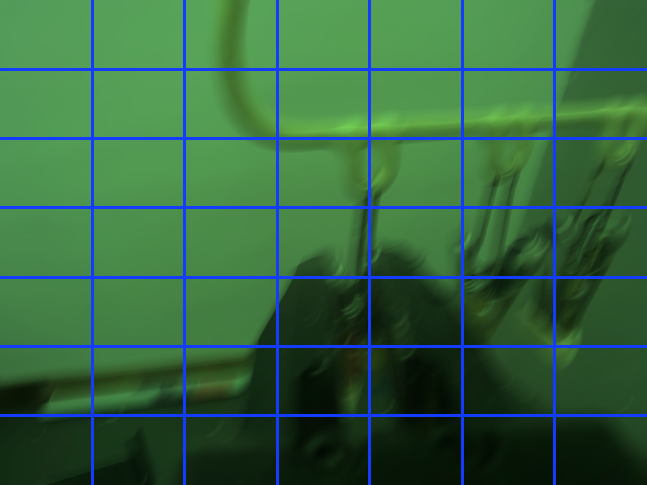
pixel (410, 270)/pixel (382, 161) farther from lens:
pixel (382, 161)
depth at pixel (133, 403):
98 cm
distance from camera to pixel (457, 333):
7 cm
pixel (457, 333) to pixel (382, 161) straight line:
5 cm
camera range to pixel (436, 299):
8 cm
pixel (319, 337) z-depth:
7 cm
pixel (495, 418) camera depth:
5 cm
